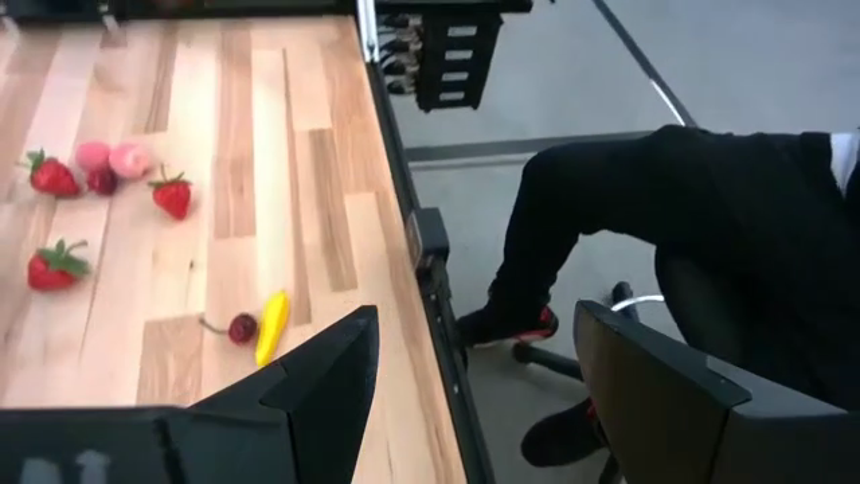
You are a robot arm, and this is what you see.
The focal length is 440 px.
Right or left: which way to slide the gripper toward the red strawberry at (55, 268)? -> Easy: left.
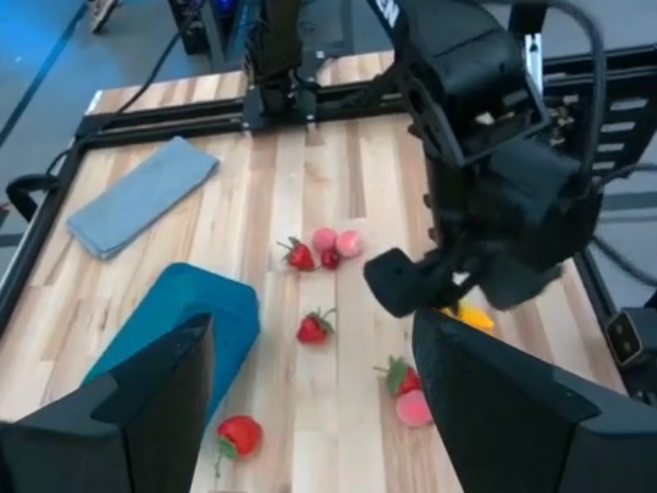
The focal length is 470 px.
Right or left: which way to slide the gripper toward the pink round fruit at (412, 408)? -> Easy: right.
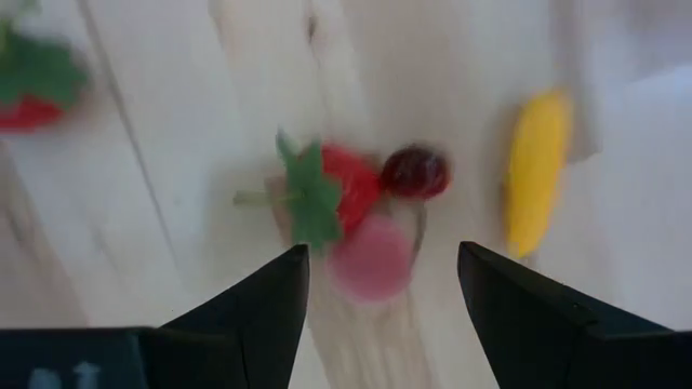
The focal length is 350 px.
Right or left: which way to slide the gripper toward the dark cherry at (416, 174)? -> Easy: right.
